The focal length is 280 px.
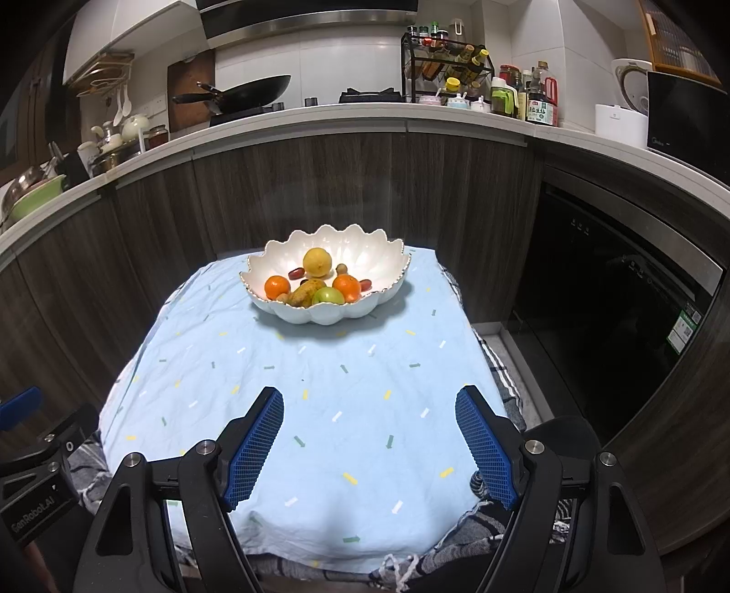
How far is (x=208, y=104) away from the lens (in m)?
0.65

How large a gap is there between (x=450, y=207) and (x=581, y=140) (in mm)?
420

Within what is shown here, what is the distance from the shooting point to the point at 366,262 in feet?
1.76

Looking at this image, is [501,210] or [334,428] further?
[501,210]

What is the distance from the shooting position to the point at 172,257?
2.485 feet

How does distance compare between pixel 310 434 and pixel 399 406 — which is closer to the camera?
pixel 310 434

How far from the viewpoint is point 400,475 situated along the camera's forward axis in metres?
0.23

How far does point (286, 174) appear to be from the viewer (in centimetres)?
65.2

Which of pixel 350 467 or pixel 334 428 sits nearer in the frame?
pixel 350 467

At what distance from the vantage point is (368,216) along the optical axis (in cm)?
74.4

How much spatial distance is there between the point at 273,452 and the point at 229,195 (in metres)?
0.69

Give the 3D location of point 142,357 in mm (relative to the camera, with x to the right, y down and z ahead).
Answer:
(-376, 72, 350)

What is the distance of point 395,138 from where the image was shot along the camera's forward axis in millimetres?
612

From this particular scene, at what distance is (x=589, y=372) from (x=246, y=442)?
0.74 meters

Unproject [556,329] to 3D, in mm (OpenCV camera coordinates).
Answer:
(526, 44, 667)

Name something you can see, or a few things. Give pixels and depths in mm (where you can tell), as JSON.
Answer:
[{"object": "light blue cloth", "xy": [297, 378], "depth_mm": 339}, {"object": "white scalloped bowl", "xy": [374, 255], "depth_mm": 531}, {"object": "spice rack", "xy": [442, 65]}, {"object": "yellow lemon", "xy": [318, 262], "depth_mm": 486}, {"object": "black oven door", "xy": [615, 297]}, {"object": "brownish pear", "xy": [304, 293], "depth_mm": 410}]

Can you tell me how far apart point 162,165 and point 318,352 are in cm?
74.3

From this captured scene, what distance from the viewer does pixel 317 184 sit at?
0.68m
